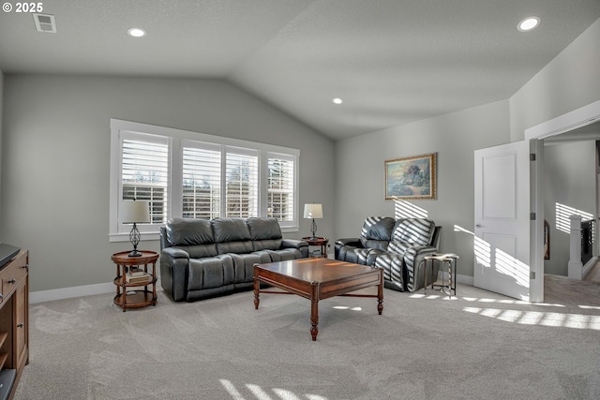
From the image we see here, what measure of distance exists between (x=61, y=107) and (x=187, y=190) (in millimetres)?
1882

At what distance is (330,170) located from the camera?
7.14 metres

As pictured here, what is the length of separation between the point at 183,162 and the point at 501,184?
178 inches

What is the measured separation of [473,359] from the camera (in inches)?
96.2

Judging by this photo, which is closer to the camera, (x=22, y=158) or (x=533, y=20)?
(x=533, y=20)

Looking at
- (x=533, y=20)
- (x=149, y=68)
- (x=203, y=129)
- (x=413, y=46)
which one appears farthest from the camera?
(x=203, y=129)

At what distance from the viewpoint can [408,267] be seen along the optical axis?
4.33m

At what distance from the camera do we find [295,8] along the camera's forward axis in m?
3.41

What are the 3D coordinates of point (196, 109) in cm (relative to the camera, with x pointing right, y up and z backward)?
(-165, 144, -521)

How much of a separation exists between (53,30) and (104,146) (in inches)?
62.5

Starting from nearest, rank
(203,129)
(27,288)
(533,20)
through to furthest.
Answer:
(27,288), (533,20), (203,129)

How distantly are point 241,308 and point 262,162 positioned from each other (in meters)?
3.04

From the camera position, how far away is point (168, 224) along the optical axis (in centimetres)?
438

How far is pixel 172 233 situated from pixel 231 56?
8.27ft

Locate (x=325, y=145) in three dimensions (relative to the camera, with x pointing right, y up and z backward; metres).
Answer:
(0.56, 1.17, -7.07)

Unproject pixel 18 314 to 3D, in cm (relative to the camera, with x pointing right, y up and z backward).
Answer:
(-185, -75, -215)

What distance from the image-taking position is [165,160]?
491 centimetres

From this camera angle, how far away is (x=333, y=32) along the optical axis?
3707 mm

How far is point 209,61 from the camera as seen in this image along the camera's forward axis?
178 inches

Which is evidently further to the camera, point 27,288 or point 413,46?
point 413,46

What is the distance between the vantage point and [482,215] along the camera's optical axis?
4.56 m

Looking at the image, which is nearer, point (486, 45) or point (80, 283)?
point (486, 45)

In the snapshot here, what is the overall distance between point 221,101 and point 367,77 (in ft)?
8.02
